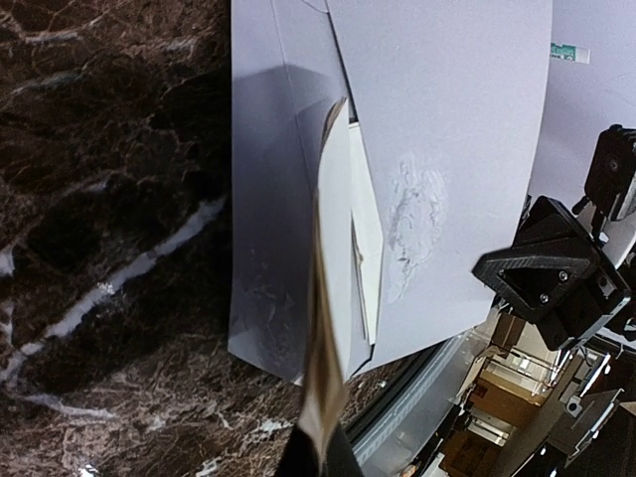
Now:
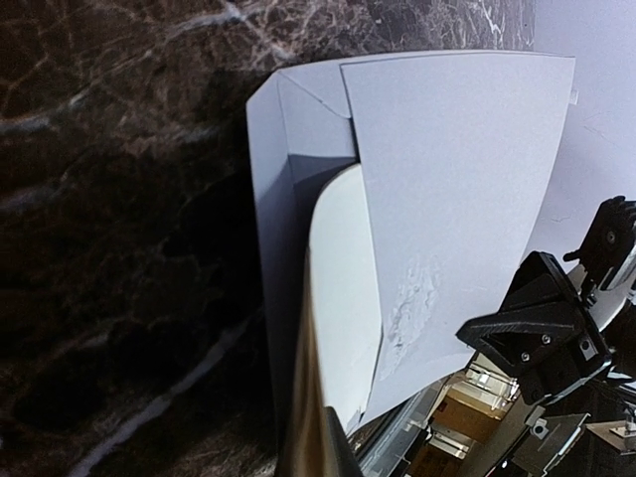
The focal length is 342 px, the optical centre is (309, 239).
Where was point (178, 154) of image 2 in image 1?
[161, 57]
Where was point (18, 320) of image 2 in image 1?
[43, 161]
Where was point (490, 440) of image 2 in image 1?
[530, 427]
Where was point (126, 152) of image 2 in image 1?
[125, 54]
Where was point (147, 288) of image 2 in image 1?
[137, 150]
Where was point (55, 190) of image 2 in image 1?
[78, 75]
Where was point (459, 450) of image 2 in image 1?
[499, 437]
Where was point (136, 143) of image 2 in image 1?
[132, 48]
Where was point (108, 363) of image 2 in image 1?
[104, 209]
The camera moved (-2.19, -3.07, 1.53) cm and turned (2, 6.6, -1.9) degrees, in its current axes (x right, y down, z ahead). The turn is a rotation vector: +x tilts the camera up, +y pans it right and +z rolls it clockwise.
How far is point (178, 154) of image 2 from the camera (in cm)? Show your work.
In image 1: (161, 57)
Lens distortion: too large to triangulate
Estimated depth ≈ 5.5 cm
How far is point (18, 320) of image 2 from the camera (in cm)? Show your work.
In image 1: (43, 161)
Lens distortion: too large to triangulate
Estimated depth ≈ 3.9 cm
